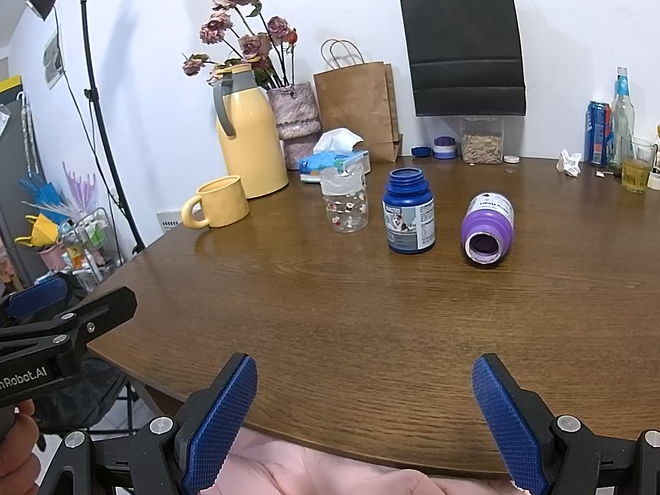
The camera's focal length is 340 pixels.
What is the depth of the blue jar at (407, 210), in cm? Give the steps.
Real size ≈ 6.2 cm
Opposite edges: (383, 211), (433, 209)
Size in pixels = √((433 - 383)² + (211 - 209)²) = 50 px
Depth = focal length · real size / size in pixels = 340 · 6.2 / 50 = 42.2 cm
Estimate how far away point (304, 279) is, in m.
0.409
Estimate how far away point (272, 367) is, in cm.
28.9
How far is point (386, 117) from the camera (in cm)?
78.5
